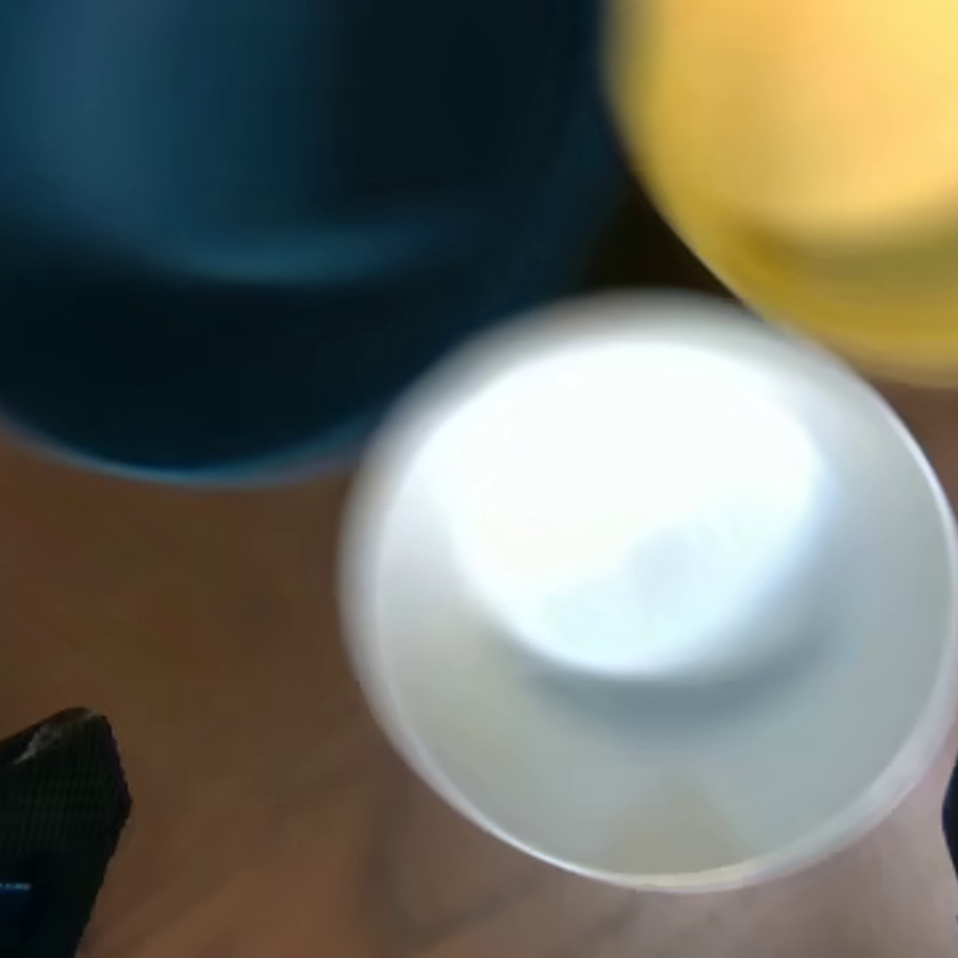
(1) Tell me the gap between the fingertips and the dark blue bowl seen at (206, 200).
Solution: about 7.6 inches
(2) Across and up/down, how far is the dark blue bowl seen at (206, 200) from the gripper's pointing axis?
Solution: 3.4 inches to the left, 1.7 inches up
